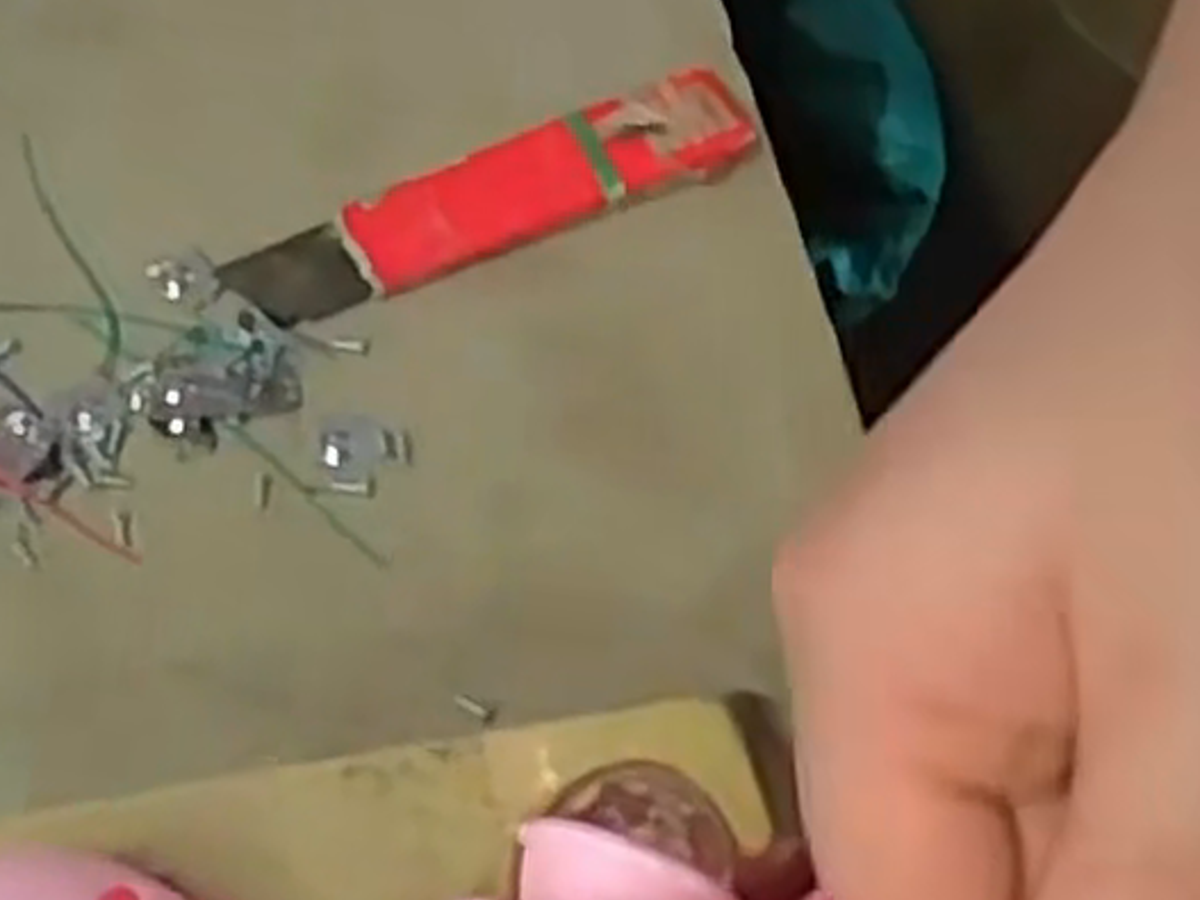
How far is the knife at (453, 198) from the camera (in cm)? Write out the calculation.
Opposite edges: (240, 298), (748, 105)
Actual size parallel to the image plane ≈ 10.5 cm
Size in pixels = √((748 − 240)² + (298 − 105)²) = 543 px
Focal length ≈ 1690 px
Depth = focal length × actual size ÷ size in pixels = 1690 × 10.5 ÷ 543 = 32.7 cm
